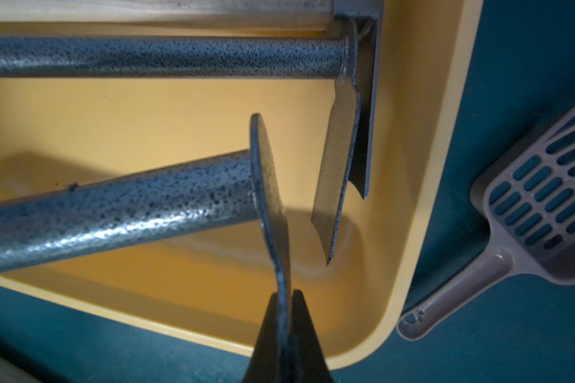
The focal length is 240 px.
> What length does the grey handle located at (491, 267) have? A rough figure will do.
It's 93 mm long.
> Judging by the image, how wide do you think the grey handle located at (491, 267) is? A rough figure will do.
Roughly 21 mm.
> Please compare the grey shaft located at (45, 60) and the grey handle located at (491, 267) and say which is nearer to the camera.
The grey shaft is closest.
> Give the 3D distance separating the grey shaft located at (45, 60) and the grey handle located at (491, 267). A rough figure will do.
Looks like 291 mm.
